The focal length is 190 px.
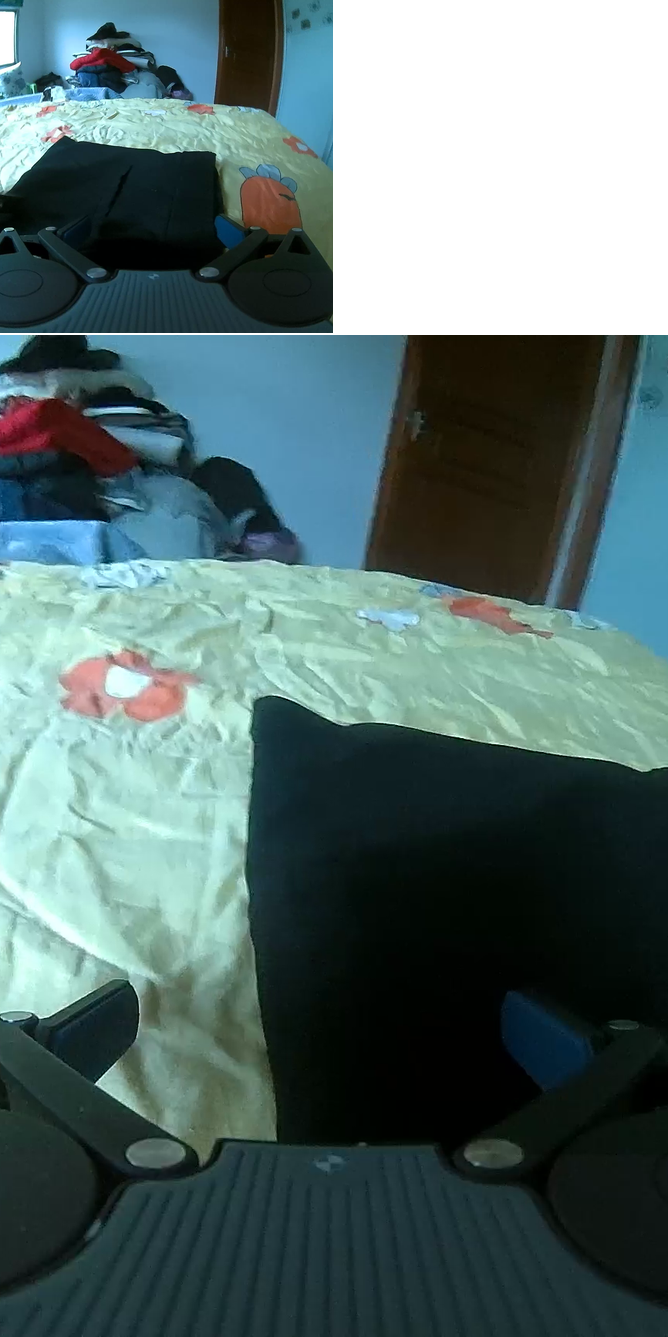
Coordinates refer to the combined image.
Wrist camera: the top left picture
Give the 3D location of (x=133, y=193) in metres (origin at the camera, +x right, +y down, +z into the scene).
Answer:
(-0.036, 0.030, 0.209)

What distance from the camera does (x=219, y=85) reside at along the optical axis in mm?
2262

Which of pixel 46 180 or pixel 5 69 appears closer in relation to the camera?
pixel 46 180

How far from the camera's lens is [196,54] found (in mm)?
2142

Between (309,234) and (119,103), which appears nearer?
(309,234)

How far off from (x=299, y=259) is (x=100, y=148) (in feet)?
0.956

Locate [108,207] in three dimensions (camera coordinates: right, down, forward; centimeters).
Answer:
(-6.1, 4.3, 19.2)

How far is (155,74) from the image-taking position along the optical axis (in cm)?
220.6

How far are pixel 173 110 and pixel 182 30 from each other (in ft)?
6.994

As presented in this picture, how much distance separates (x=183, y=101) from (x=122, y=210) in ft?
1.932

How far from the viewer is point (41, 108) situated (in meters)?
0.678

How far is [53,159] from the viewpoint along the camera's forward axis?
261 millimetres

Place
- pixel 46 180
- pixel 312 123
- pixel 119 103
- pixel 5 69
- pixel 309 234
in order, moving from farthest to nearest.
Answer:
1. pixel 5 69
2. pixel 312 123
3. pixel 119 103
4. pixel 46 180
5. pixel 309 234

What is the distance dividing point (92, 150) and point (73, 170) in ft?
0.185

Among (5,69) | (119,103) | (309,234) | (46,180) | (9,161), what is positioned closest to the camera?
(309,234)

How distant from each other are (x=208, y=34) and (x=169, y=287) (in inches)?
104.43

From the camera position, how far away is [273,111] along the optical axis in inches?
52.70

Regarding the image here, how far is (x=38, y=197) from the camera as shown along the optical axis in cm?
19.1

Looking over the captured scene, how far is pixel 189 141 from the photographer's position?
1.252 ft

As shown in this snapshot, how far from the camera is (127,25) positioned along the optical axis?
2.030 meters

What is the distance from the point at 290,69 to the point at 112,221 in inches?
56.61

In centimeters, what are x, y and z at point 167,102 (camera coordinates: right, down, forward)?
(0.4, -23.7, 68.0)

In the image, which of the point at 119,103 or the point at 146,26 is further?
the point at 146,26
